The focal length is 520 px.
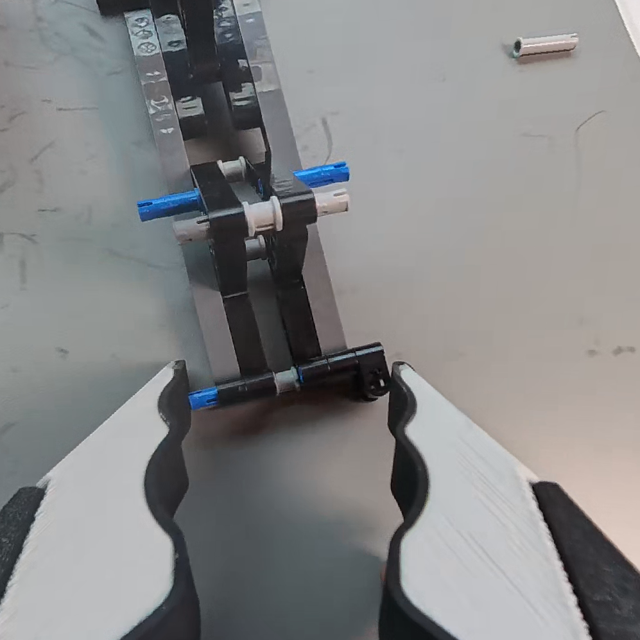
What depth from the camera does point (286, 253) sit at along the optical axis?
0.463 ft

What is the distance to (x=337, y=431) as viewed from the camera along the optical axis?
0.153 meters

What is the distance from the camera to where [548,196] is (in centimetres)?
19.7

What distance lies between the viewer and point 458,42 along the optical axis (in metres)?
0.215

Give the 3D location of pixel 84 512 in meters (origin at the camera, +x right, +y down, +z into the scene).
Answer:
(-0.039, 0.032, 0.079)

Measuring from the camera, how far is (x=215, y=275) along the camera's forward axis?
6.04 inches

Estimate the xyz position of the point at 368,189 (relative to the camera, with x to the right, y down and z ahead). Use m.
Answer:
(0.015, -0.040, 0.186)

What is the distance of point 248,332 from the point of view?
15.0 cm

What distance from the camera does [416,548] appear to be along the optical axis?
7.5 centimetres

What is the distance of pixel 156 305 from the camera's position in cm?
15.9

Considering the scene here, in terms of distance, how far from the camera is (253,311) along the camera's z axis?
152mm
